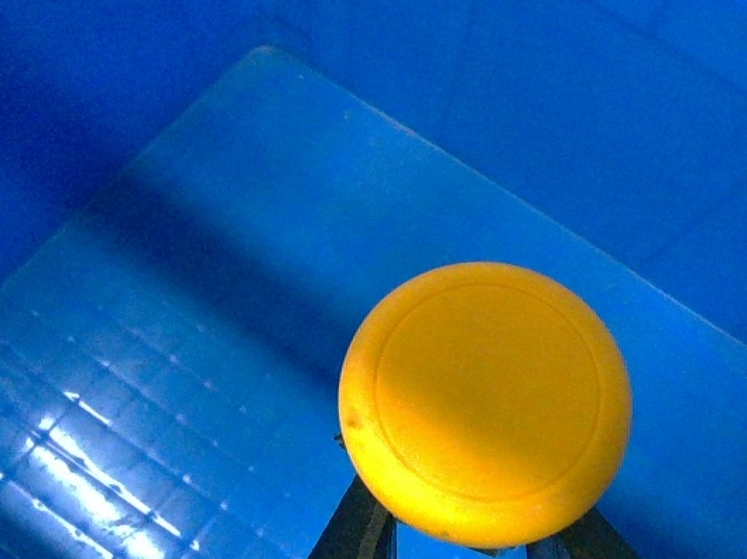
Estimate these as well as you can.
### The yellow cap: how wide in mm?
38 mm

